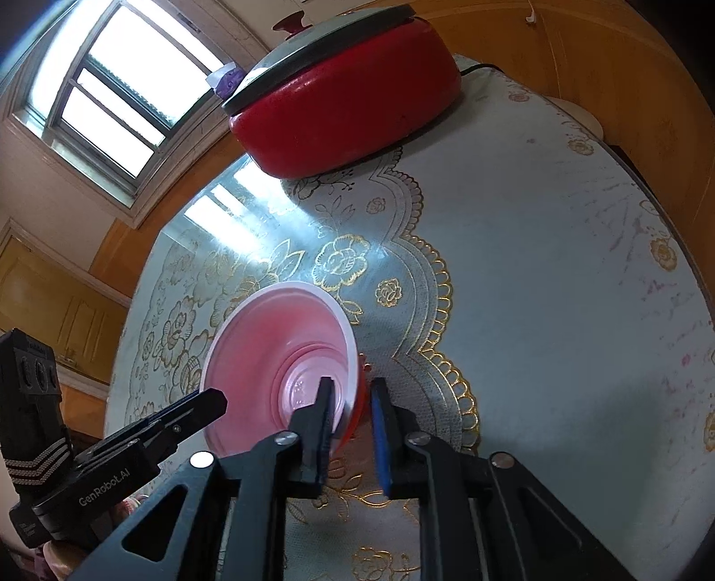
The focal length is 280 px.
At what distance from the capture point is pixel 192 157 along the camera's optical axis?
1046 mm

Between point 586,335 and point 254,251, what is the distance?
0.332 m

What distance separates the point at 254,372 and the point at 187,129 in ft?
4.794

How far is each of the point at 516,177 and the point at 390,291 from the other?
144 millimetres

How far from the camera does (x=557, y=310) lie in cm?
12.8

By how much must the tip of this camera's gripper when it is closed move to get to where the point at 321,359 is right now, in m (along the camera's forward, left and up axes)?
(0.052, 0.021, 0.005)

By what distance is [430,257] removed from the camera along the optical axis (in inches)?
7.38

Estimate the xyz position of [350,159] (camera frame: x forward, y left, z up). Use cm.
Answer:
(27.1, 0.2, 16.8)

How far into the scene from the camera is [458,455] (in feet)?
0.238

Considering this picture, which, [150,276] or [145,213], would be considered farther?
[145,213]

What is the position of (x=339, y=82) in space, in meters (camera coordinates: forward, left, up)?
(0.196, 0.012, 0.221)

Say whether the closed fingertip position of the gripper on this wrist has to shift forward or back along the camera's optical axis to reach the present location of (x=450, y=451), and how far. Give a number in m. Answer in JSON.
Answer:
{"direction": "back", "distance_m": 0.058}

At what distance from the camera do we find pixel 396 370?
0.166 meters

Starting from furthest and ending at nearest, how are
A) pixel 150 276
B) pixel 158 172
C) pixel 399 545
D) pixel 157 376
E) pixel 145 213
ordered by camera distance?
pixel 145 213
pixel 158 172
pixel 150 276
pixel 157 376
pixel 399 545

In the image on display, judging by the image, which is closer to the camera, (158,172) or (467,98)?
(467,98)

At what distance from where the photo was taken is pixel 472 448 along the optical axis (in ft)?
0.407

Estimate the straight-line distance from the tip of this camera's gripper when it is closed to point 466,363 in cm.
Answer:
6.7

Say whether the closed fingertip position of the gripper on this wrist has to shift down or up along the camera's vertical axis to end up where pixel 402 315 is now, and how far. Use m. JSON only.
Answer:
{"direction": "up", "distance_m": 0.034}

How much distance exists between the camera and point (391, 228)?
217 millimetres

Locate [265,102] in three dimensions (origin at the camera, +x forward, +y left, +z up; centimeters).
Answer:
(22.4, 9.4, 22.8)

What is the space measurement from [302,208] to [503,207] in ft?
0.708

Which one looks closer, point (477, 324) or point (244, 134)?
point (477, 324)

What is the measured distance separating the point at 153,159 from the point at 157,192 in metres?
0.217

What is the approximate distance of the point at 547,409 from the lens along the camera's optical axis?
11.1cm

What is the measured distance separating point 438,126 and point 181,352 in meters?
0.427

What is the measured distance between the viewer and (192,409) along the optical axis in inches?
5.31

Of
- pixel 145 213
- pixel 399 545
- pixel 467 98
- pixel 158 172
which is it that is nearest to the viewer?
pixel 399 545
